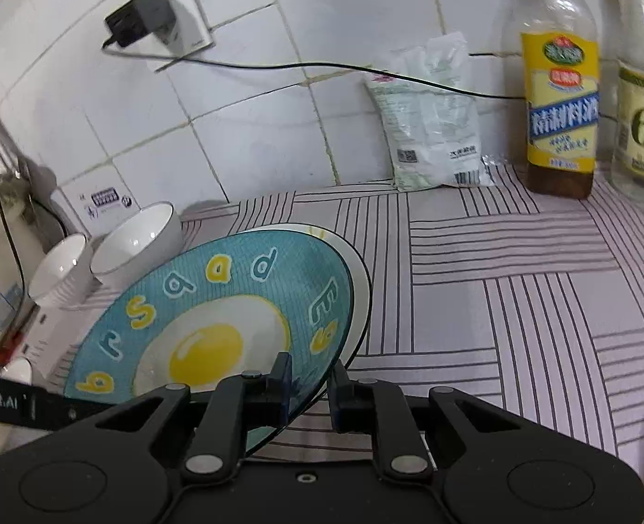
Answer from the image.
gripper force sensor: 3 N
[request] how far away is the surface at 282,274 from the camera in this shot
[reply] 22 cm.
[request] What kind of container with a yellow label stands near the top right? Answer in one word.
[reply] Bottle
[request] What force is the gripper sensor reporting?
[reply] The gripper force sensor reports 3 N.
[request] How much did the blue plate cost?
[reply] The photo can't tell me that.
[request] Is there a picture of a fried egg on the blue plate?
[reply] Yes, a fried egg is printed in the middle of it.
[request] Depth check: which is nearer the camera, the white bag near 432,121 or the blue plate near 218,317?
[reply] The blue plate.
